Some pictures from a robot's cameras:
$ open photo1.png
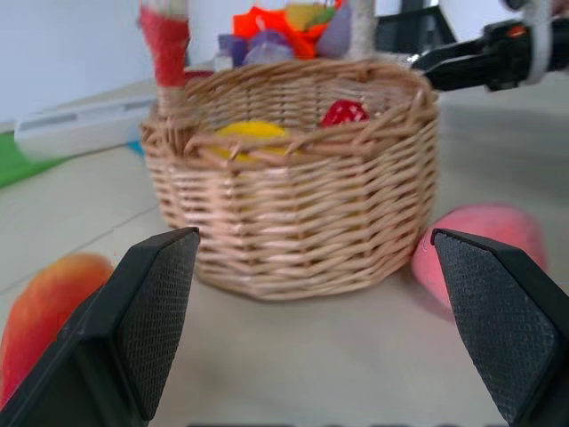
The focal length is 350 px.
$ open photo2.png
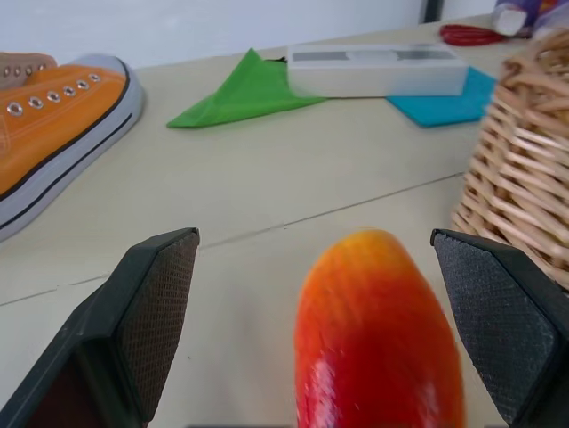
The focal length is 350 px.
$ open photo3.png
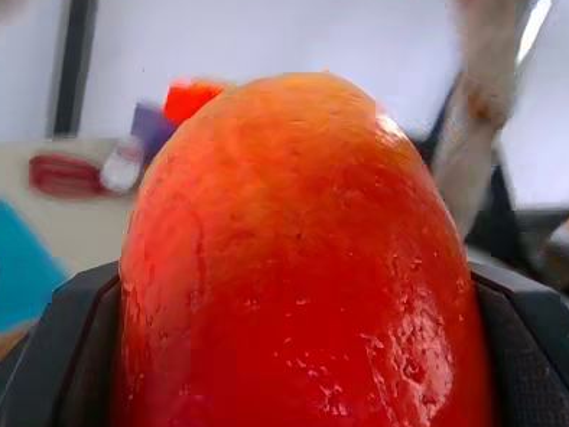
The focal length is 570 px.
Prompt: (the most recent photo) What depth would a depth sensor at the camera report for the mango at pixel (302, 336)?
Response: 62 mm

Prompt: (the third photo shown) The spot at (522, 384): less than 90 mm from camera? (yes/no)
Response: Yes

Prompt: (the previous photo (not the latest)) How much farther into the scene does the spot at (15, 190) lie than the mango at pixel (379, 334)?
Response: 126 mm

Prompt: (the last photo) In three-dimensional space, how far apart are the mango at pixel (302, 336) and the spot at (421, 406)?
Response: 15 mm

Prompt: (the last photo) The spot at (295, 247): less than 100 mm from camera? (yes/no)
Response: Yes

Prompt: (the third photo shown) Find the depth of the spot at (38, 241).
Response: 433 mm

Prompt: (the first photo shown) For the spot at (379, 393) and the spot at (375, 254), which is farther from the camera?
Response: The spot at (375, 254)

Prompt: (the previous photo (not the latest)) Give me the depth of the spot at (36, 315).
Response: 183 mm

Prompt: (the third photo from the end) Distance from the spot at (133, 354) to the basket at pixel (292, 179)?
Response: 119 mm

